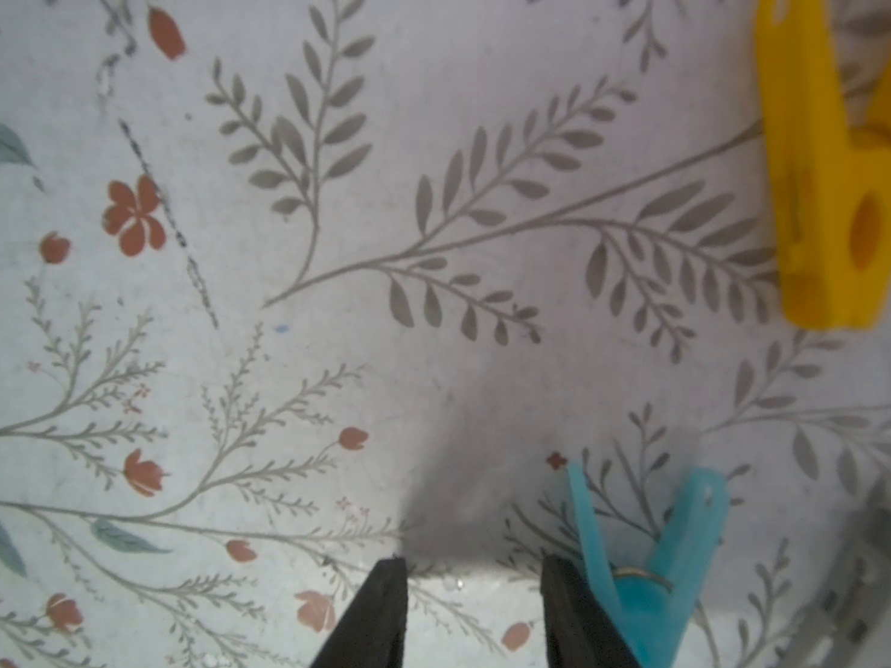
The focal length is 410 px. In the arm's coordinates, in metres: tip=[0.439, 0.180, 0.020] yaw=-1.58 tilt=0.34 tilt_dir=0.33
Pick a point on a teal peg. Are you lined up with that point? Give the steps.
Teal peg: pixel (643, 596)
Where the gripper would land: (476, 572)
Offset right in the picture ≈ 0.039 m
Offset up in the picture ≈ 0.000 m
Picture right, in the arm's axes = (cos(yaw), sin(yaw)) = (cos(-1.58), sin(-1.58)) = (-0.009, -1.000)
Picture up, in the arm's axes = (-sin(yaw), cos(yaw)) = (1.000, -0.009)
Move = offset right × picture right + offset up × picture up = 0.039 × (-0.009, -1.000) + 0.000 × (1.000, -0.009) = (0.000, -0.039) m
Target = tip + move = (0.439, 0.180) + (0.000, -0.039) = (0.439, 0.141) m
Distance to move = √(0.000² + (-0.039)²) = 0.039 m
Lined up (within 0.02 m)? 0.039 ≥ 0.02, so no
